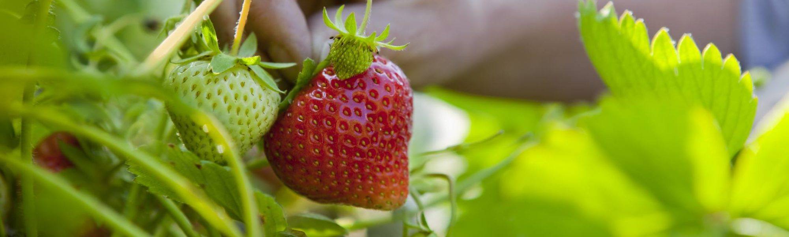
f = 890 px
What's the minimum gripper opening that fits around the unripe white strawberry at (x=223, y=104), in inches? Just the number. 1.0
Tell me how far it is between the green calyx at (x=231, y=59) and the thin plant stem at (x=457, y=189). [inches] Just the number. 4.0
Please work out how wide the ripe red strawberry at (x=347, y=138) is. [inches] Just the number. 1.5
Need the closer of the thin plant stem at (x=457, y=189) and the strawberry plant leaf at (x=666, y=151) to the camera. strawberry plant leaf
